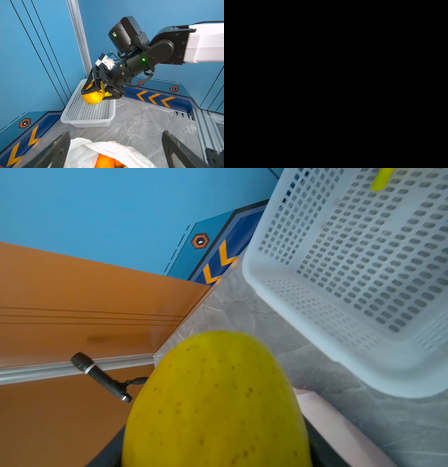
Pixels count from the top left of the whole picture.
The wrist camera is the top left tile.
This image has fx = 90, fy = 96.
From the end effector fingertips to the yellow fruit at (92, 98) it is 21.4 cm.
